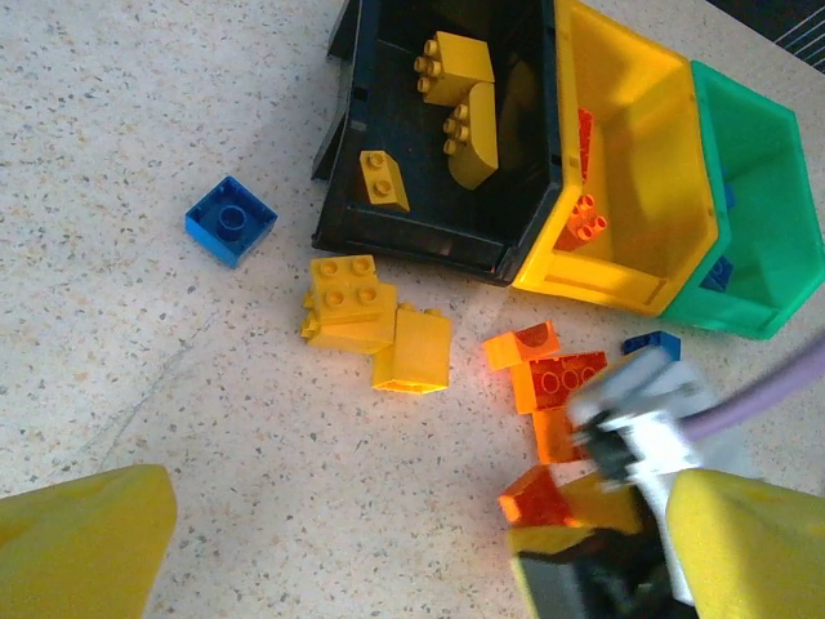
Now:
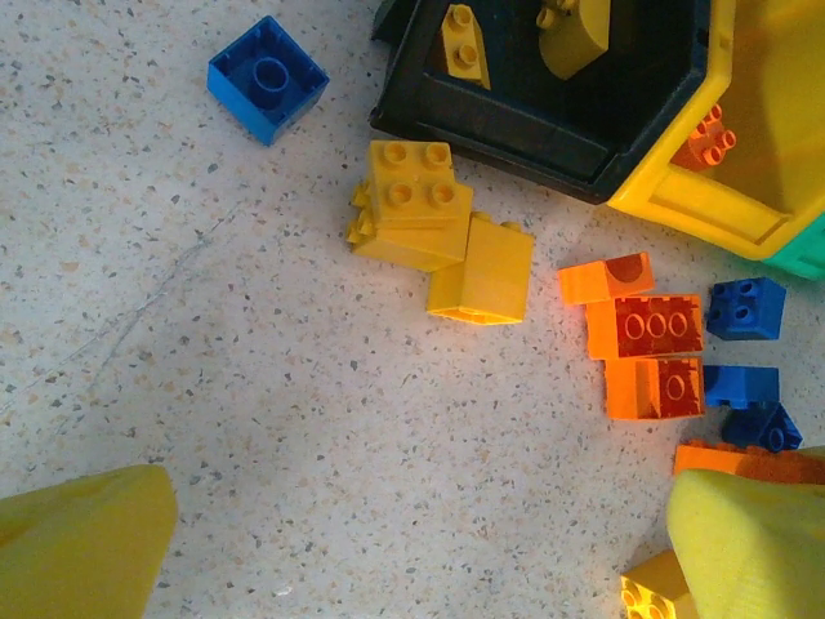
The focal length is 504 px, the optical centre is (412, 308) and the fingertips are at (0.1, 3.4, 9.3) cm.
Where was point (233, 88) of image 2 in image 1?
[203, 230]
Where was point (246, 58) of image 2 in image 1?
[214, 206]
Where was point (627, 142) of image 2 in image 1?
[516, 238]
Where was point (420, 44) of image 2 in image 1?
[342, 186]
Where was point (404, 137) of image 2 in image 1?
[338, 253]
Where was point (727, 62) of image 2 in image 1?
[577, 175]
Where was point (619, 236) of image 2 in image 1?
[534, 308]
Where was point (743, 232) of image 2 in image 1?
[631, 296]
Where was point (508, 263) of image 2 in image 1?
[431, 342]
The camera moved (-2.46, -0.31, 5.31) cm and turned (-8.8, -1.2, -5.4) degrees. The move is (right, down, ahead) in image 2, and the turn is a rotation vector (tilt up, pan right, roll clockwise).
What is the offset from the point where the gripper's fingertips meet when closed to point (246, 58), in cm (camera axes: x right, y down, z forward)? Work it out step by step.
In image 1: (214, 206)
Lens distortion: small
Without the rotation = (214, 206) rotated by (8.8, 1.2, 5.4) degrees = (232, 105)
Disparity in y = 105 - 58 = 47 px
Pixels from centre = 105 - 308 = -203 px
Depth = (focal length · move down - pixels from centre · move ahead) / disparity = (504 · (-0.31) - (-203) · 5.31) / 47 = (-156.24 - (-1077.93)) / 47 = 921.69 / 47 = 19.6 cm
Right of the camera ≈ -6.6 cm
Down from the camera ≈ -9.8 cm
Offset = (right, down, depth) - fingertips = (-6.6, -9.8, 19.6) - (0.1, 3.4, 9.3) = (-6.7, -13.2, 10.3) cm
Between the fingers? no
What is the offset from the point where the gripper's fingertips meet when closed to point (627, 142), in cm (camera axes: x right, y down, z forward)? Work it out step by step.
In image 1: (516, 238)
Lens distortion: small
Without the rotation = (516, 238) rotated by (8.8, 1.2, 5.4) degrees = (541, 167)
Disparity in x = 541 - 627 = -86 px
Pixels from centre = 541 - 412 = 129 px
Depth = (focal length · move right - pixels from centre · move ahead) / disparity = (504 · (-2.46) - 129 · 5.31) / (-86) = (-1239.84 - 684.99) / (-86) = -1924.83 / (-86) = 22.4 cm
Right of the camera = (x - centre x) · depth / focal length = (627 - 412) · 22.4 / 504 = 9.6 cm
Down from the camera = (y - centre y) · depth / focal length = (142 - 308) · 22.4 / 504 = -7.4 cm
Offset = (right, down, depth) - fingertips = (9.6, -7.4, 22.4) - (0.1, 3.4, 9.3) = (9.5, -10.8, 13.1) cm
Between the fingers? no
